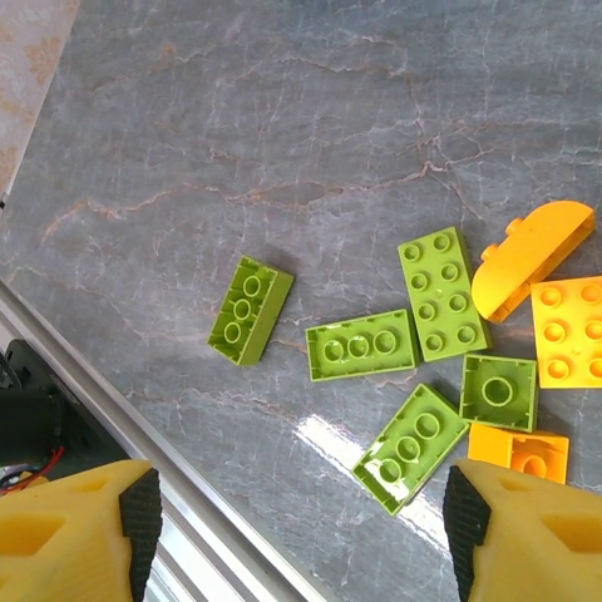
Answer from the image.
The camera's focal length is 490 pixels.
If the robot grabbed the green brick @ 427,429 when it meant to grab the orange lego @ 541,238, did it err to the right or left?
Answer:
left
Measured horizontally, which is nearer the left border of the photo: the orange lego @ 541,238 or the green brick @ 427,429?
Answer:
the green brick
